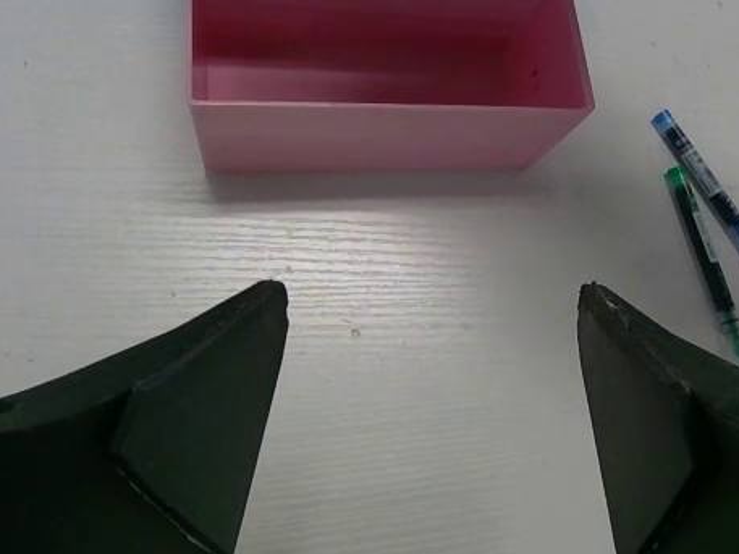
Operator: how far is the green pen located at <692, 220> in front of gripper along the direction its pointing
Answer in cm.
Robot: 14.8 cm
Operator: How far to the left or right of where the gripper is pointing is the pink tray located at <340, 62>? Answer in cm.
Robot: 5.4 cm left
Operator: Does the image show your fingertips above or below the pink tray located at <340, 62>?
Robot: below
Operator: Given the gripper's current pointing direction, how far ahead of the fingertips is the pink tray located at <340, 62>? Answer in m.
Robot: 0.192 m
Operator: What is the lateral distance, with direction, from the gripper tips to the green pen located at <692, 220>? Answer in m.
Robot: 0.140 m right
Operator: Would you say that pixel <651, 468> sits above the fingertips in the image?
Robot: no
